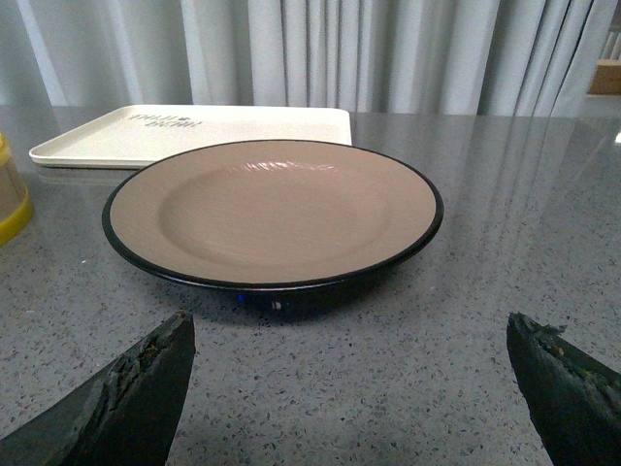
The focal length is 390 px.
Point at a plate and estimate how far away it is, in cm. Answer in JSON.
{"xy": [248, 216], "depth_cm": 30.5}
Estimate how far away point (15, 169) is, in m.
0.33
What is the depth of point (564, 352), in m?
0.08
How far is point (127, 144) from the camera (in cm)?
52.2
